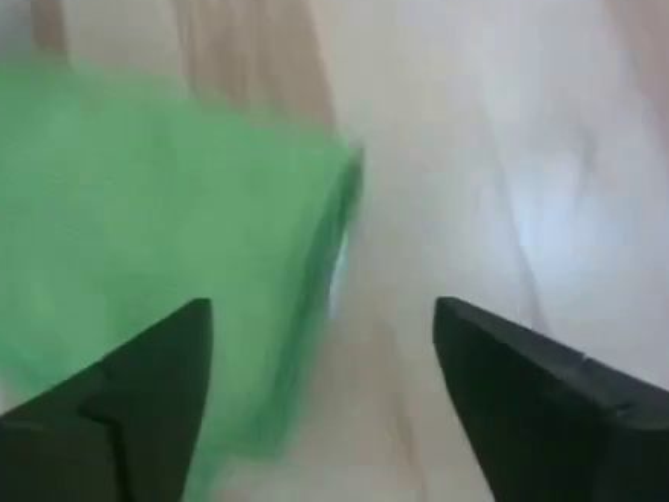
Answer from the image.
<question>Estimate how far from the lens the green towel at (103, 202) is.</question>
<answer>0.174 m.</answer>
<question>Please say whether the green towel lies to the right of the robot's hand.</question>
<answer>No.</answer>
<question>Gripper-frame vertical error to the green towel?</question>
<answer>0.004 m up.</answer>
